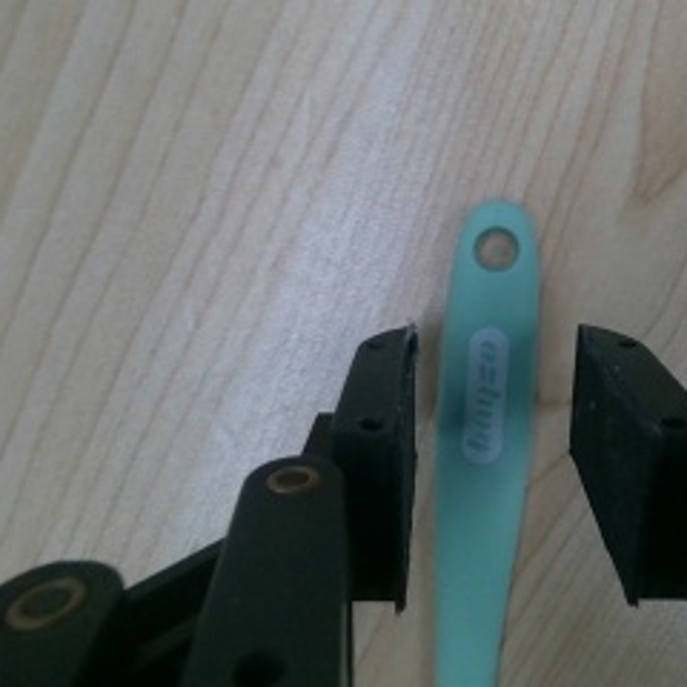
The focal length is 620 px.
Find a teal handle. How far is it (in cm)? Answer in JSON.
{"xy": [485, 473], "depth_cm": 11.5}
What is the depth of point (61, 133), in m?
0.118
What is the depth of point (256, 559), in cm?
5.8
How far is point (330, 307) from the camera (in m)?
0.119
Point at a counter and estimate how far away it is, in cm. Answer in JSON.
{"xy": [113, 216], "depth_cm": 11.9}
